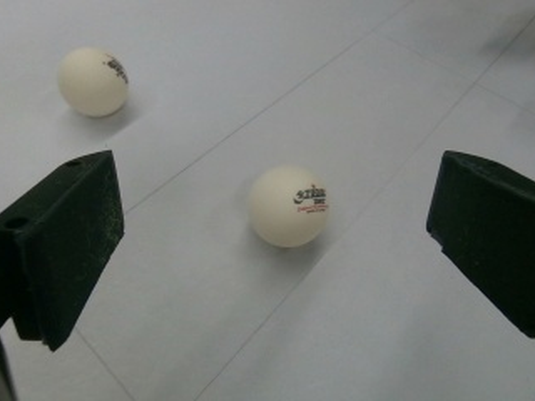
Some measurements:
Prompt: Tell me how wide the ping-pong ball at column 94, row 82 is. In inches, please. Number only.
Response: 1.5

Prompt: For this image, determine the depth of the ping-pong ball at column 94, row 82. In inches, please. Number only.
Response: 8.0

